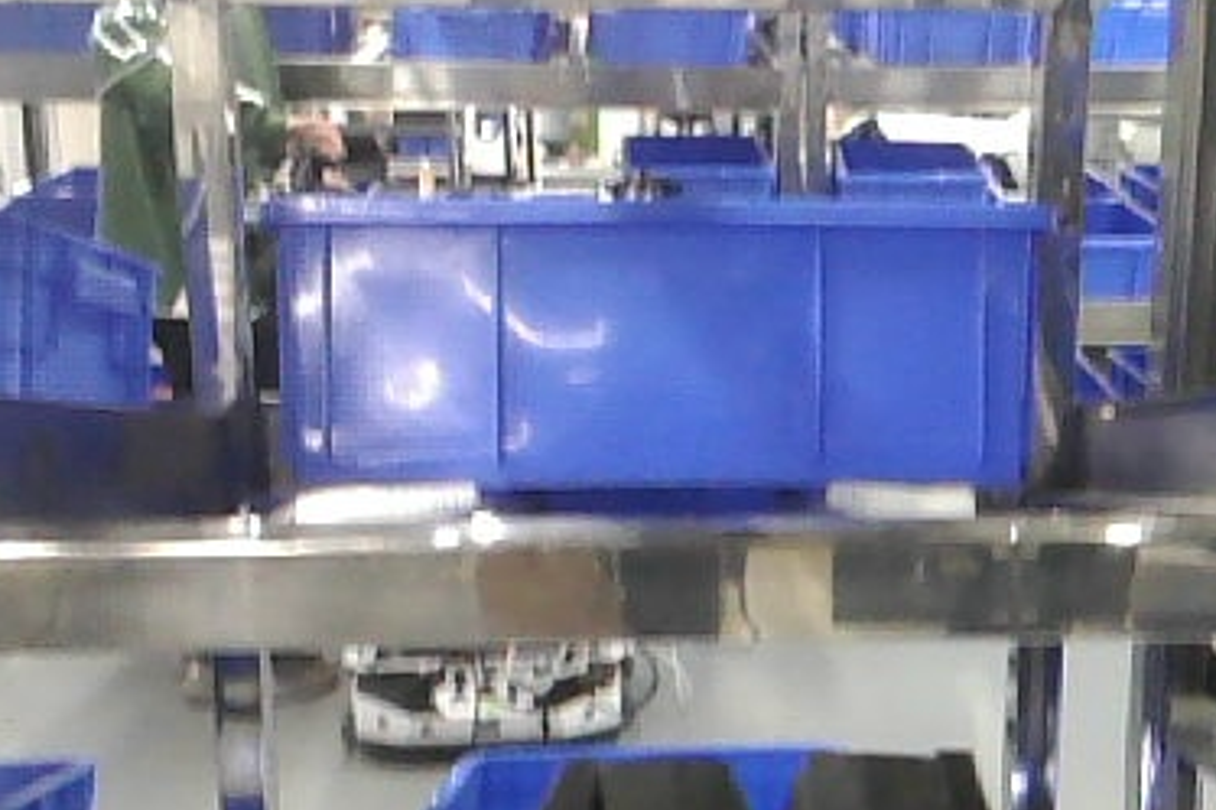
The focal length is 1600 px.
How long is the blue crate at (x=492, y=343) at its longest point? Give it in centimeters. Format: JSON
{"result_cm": 42.4}
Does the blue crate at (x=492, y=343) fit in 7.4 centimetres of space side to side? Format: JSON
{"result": false}
